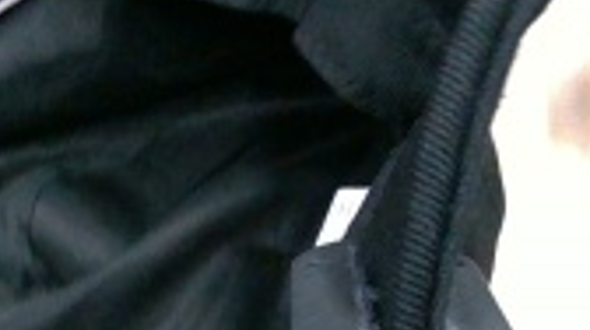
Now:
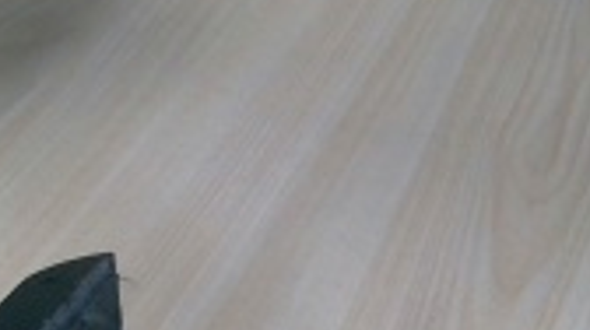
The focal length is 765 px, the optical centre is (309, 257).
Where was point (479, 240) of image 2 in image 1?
out of view
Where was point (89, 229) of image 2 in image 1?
out of view
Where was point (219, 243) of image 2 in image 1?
out of view
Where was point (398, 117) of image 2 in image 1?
out of view
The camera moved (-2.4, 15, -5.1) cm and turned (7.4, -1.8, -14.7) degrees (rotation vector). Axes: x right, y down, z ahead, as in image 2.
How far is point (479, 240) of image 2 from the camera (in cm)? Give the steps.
Same point in image 1: out of view, so can't triangulate
Depth ≈ 22.0 cm
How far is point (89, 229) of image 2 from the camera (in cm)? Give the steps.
Same point in image 1: out of view, so can't triangulate
Depth ≈ 21.0 cm
